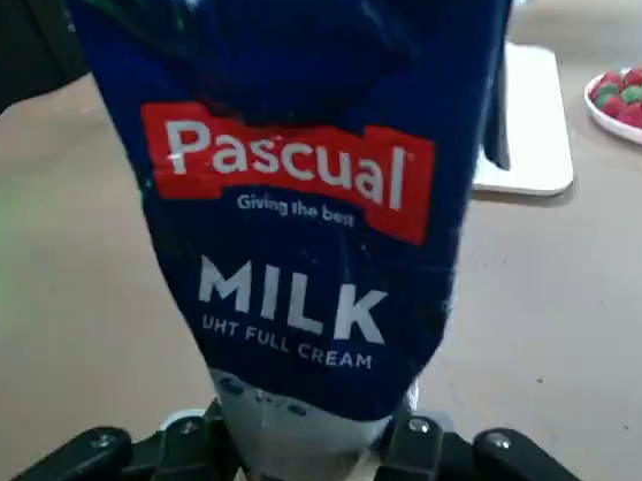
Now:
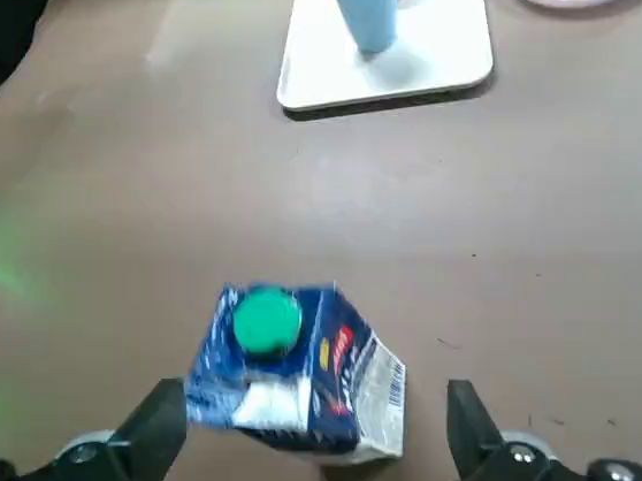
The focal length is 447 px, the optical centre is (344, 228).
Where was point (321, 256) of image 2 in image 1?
hidden
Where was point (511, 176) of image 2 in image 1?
[589, 297]
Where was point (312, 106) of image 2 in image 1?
hidden
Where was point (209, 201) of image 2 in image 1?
hidden
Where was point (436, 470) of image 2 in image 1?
out of view
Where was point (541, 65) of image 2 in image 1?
[624, 191]
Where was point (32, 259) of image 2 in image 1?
[0, 257]
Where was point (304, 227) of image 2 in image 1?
hidden
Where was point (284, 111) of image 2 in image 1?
hidden
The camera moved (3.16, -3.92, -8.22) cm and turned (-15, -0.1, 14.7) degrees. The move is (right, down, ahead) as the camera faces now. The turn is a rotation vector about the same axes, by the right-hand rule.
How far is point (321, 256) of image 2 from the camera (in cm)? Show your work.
Match in image 1: hidden, so can't triangulate
Depth by eye ≈ 45.1 cm
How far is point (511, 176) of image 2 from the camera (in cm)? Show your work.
Match in image 1: (589, 297)
Lens distortion: small
With the camera's turn undone = (589, 297) rotated by (15, 0.1, -14.7) degrees = (588, 115)
Parallax in x = 588 - 511 = 77 px
Pixels from centre = 588 - 344 = 244 px
Depth = (focal length · move right - pixels from centre · move ahead) / parallax = (447 · 3.16 - 244 · (-8.22)) / 77 = (1412.52 - (-2005.68)) / 77 = 3418.2 / 77 = 44.4 cm
